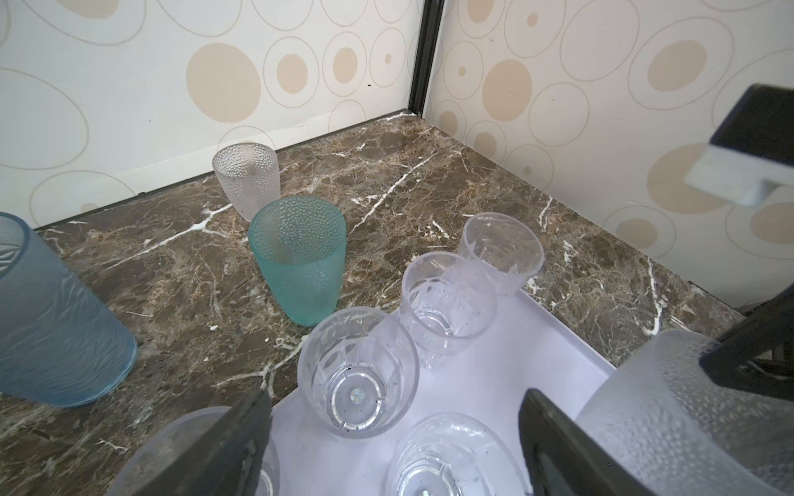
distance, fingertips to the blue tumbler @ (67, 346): 255 mm.
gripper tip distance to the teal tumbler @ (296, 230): 210 mm.
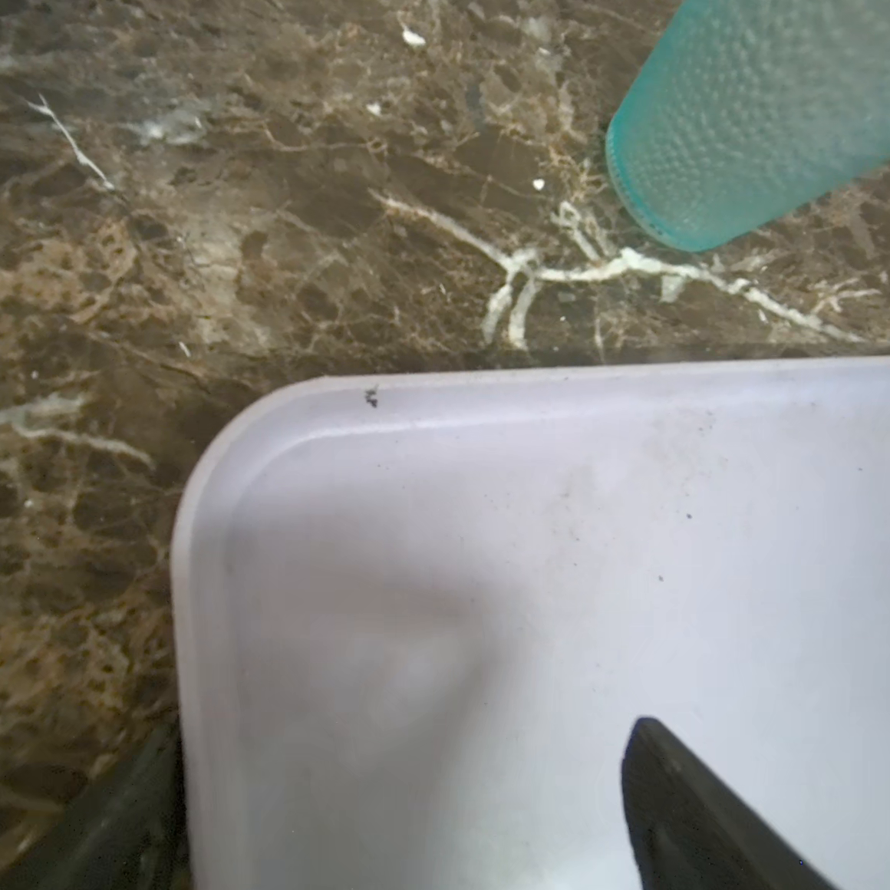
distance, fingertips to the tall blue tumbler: 165 mm.
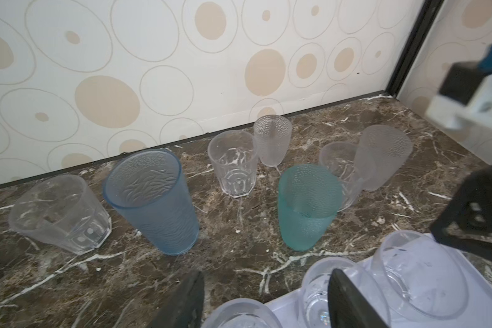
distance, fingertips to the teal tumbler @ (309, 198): 169 mm.
